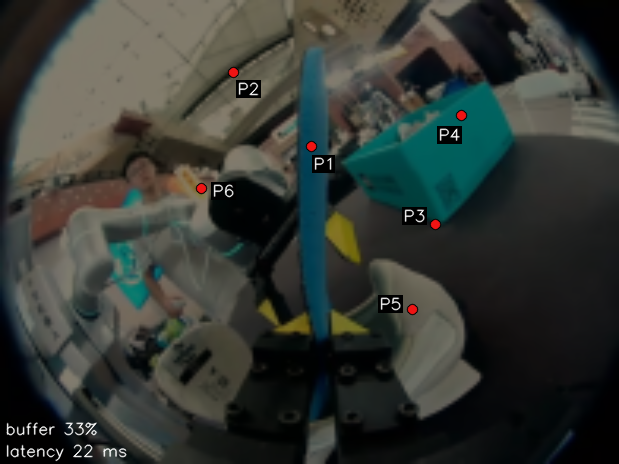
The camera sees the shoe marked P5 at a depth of 9.5 centimetres.
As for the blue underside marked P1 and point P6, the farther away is point P6.
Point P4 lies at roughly 22.6 centimetres from the camera.
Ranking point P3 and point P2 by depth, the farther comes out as point P2.
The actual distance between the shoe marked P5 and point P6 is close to 547.8 centimetres.
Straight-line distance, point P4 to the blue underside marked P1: 32.9 centimetres.
